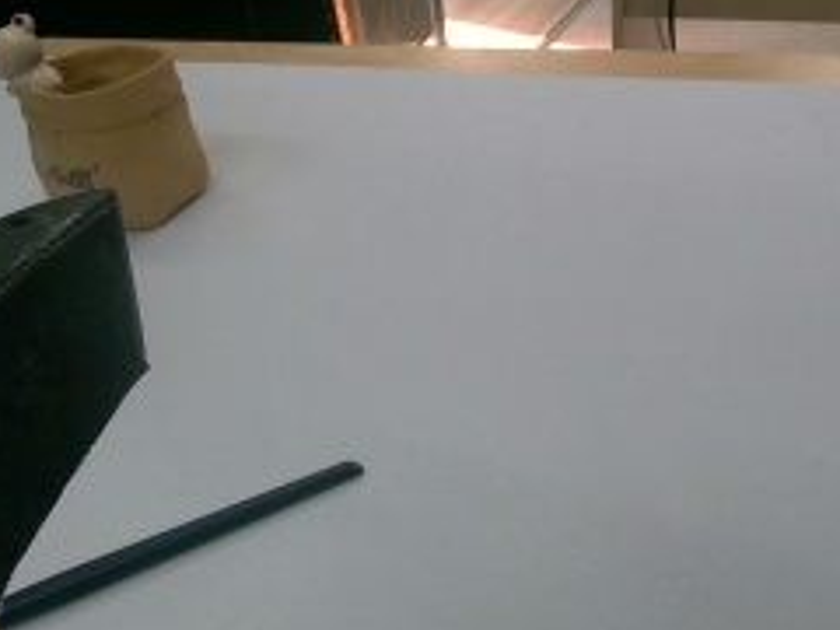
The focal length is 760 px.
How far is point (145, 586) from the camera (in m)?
0.217
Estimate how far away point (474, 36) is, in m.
2.728
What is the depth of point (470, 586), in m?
0.205
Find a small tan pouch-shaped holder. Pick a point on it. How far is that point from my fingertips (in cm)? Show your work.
Where the fingertips would meet: pixel (530, 284), depth ≈ 11.2 cm
Small tan pouch-shaped holder: pixel (113, 141), depth ≈ 35.9 cm
Forward = object depth − fingertip depth = 35.9 − 11.2 = 24.7 cm
Right of the fingertips ≈ -17.8 cm
Down from the fingertips ≈ -5.3 cm
Straight-line distance = √(forward² + right² + down²) = √(24.7² + (-17.8)² + (-5.3)²) = 30.9 cm
